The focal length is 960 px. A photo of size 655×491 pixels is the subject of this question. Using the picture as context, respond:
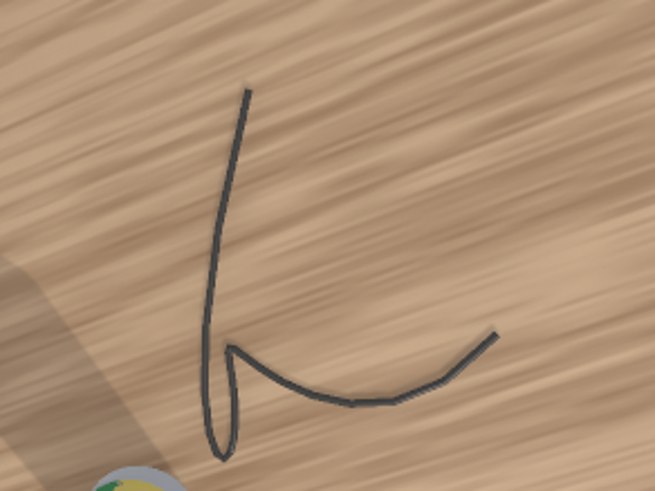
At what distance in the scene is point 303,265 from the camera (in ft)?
1.245

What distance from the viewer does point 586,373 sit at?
0.381 meters

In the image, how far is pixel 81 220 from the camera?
38.0 centimetres

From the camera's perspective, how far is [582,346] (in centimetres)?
38.0

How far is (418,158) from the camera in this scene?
37.1 cm

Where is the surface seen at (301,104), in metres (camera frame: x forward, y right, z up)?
(0.370, -0.010, 0.054)

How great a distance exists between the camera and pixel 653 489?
0.387m

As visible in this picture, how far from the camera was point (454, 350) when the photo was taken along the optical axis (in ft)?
1.254

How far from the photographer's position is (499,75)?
366mm

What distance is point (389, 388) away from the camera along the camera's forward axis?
386 mm
